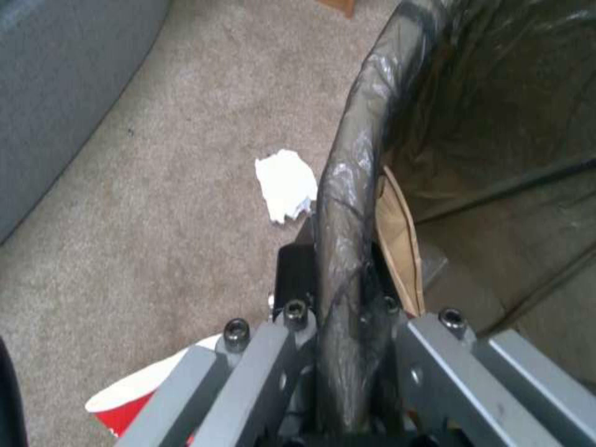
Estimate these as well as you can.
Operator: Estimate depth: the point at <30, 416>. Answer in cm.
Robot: Estimated at 36.0 centimeters.
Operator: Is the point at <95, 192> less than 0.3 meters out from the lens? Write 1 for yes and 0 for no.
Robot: 0
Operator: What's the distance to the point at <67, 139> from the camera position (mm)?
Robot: It's about 469 millimeters away.
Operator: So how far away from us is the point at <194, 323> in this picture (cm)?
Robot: Roughly 43.0 centimeters.
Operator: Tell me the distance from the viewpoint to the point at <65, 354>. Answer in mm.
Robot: Roughly 392 millimeters.
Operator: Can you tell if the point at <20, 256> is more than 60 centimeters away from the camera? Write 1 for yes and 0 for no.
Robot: 0
